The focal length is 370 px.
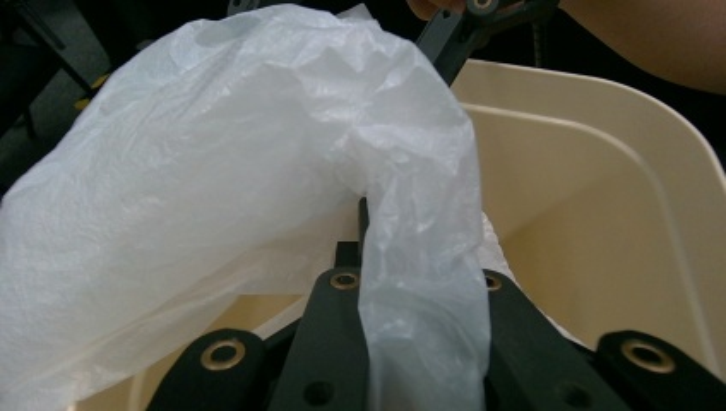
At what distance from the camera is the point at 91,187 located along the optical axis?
0.101 meters

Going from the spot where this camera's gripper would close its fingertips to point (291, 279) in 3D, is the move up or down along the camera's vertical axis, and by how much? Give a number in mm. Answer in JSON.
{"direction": "down", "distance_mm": 19}

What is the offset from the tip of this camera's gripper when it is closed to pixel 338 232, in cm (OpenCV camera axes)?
(-1.8, 0.2, 0.1)

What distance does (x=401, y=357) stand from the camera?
62 mm

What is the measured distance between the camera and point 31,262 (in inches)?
3.83

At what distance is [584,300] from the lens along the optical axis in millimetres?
178

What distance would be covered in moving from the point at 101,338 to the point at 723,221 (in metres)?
0.190

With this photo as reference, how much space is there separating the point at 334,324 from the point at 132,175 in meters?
0.071

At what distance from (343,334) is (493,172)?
152mm

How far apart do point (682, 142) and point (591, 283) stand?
73 millimetres

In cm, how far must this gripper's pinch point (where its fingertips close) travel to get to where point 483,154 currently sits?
9.4

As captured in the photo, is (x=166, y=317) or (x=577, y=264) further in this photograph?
(x=577, y=264)

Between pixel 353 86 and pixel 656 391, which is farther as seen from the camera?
pixel 353 86

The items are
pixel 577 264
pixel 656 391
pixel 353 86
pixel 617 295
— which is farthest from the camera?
pixel 577 264

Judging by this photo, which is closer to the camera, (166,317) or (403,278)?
(403,278)

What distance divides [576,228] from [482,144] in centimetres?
6.5

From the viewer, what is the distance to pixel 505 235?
0.222 meters

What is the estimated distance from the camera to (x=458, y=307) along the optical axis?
66mm

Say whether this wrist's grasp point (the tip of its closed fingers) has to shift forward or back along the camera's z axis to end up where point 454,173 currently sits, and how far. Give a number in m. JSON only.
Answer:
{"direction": "back", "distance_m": 0.034}

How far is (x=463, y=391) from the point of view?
61mm

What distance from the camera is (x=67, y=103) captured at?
1.515m

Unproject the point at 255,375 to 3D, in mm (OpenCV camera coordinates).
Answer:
(-17, 27, 58)

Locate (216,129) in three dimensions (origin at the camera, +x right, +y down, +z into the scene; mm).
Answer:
(-38, -20, 97)

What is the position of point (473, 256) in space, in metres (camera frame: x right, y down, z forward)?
(0.022, 0.010, 0.073)

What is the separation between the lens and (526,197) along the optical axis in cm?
19.7

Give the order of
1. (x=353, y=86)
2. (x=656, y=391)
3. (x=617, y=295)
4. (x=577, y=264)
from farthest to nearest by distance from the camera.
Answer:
(x=577, y=264) → (x=617, y=295) → (x=353, y=86) → (x=656, y=391)

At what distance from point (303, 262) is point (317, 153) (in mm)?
44
